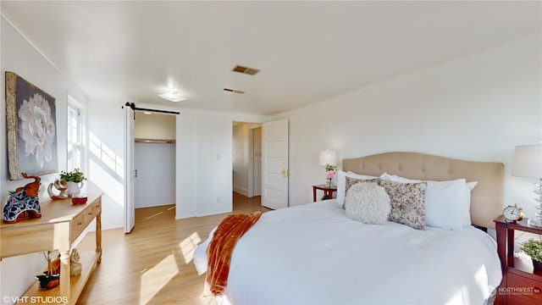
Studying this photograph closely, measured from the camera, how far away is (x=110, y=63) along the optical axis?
241 cm

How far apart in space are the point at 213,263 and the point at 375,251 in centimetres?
118

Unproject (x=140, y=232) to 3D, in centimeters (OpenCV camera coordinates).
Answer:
(-222, 136, 376)

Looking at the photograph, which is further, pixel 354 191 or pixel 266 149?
pixel 266 149

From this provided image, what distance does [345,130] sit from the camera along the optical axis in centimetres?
365

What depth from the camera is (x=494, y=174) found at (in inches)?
80.8

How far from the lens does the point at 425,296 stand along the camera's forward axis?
109 cm

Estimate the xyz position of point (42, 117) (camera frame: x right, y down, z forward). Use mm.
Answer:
(-2146, -330, 2090)

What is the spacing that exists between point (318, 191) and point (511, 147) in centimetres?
268

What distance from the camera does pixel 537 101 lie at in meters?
1.89

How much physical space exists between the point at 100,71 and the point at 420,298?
143 inches

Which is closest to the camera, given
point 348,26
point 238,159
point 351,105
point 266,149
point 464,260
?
point 464,260

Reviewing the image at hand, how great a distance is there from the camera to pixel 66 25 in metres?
1.73

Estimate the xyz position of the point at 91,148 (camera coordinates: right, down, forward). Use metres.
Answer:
(-3.14, -0.07, 3.87)

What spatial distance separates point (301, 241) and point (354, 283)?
0.53 m

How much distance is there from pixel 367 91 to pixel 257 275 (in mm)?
2962

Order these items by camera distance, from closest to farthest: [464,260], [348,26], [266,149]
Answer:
[464,260]
[348,26]
[266,149]

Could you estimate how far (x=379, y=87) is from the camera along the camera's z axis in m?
3.12

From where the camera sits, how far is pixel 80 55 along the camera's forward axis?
2242 millimetres

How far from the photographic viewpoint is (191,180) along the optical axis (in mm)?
4758

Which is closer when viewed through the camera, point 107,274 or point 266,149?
point 107,274

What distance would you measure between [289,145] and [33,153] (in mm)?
3866

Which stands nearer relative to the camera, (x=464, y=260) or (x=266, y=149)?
(x=464, y=260)
